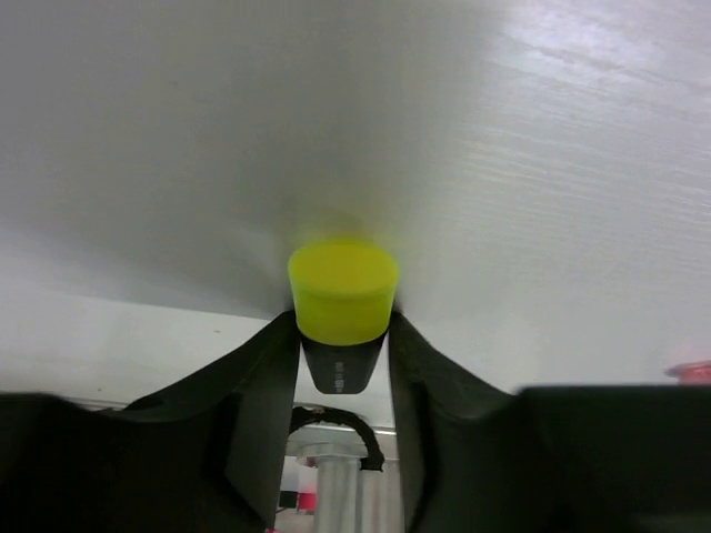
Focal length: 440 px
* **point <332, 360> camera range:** 13.4 centimeters
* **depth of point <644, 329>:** 14.8 centimeters
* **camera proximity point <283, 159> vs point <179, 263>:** Point <283, 159>
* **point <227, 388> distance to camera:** 8.2 centimeters
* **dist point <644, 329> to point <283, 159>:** 13.5 centimeters
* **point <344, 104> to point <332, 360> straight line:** 8.1 centimeters
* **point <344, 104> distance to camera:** 7.6 centimeters
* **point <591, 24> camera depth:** 6.2 centimeters
